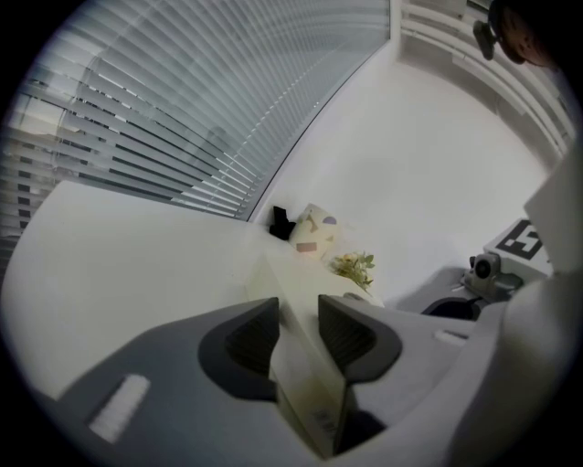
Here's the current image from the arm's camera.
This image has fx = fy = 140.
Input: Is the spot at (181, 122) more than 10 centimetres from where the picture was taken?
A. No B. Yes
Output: B
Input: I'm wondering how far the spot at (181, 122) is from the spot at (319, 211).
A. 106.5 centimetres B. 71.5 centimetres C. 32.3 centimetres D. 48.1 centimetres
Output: D
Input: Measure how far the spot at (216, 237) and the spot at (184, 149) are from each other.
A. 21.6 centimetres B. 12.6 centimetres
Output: A
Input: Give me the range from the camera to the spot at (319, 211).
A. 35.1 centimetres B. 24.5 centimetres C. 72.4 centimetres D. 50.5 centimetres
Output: D
